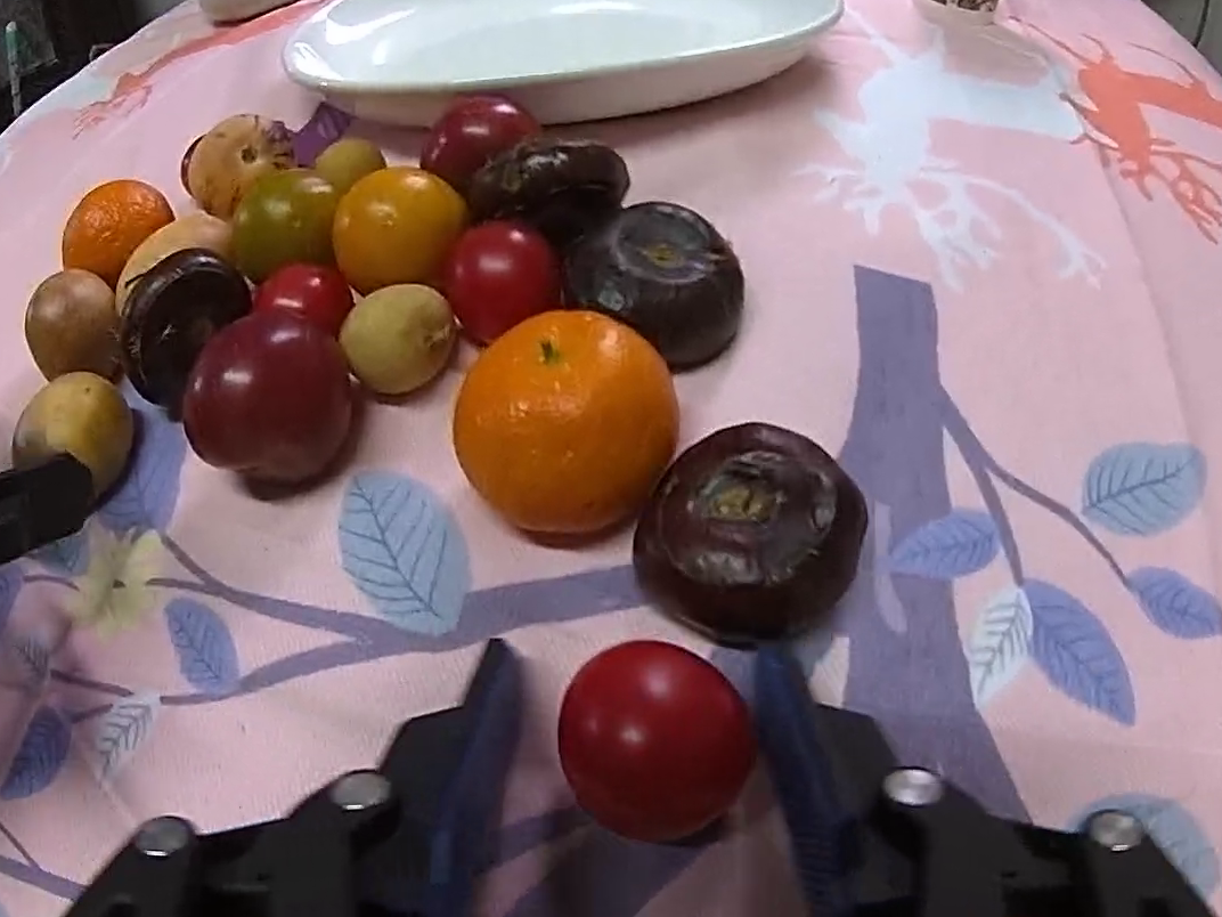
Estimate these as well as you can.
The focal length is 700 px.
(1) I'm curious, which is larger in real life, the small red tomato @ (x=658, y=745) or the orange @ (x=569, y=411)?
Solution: The orange.
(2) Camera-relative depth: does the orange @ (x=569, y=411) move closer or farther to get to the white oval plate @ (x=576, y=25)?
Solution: Farther.
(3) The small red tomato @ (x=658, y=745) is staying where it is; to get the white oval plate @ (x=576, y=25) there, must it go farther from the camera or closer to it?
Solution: Closer.
